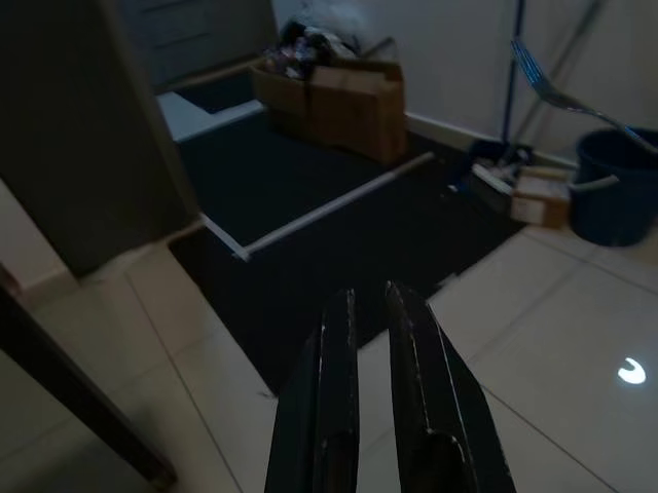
the spot at pixel x=464, y=387 depth	7.7 centimeters.
range to the spot at pixel x=591, y=160	110.9 centimeters.
depth at the spot at pixel x=28, y=338	54.7 centimeters.
the spot at pixel x=208, y=391 camera distance	98.6 centimeters.
